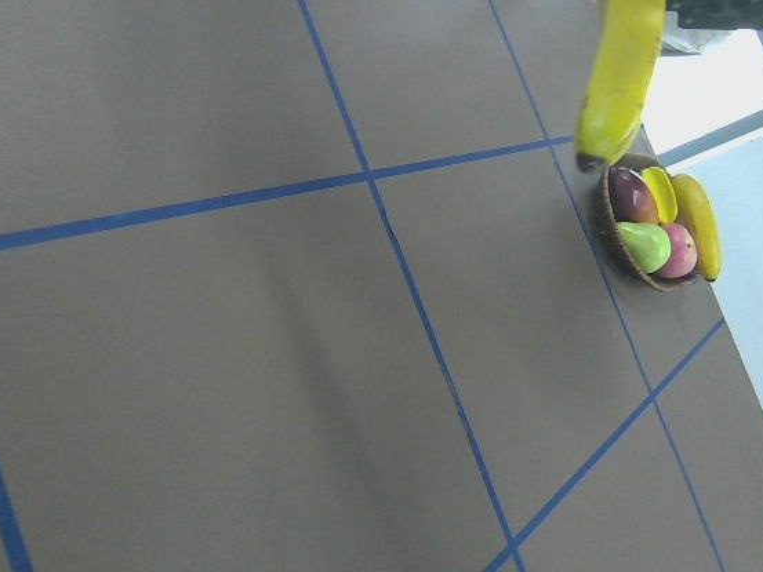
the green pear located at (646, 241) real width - 6.2 centimetres
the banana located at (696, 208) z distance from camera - 100.5 centimetres
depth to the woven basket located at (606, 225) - 93.1 centimetres
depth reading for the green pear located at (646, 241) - 92.7 centimetres
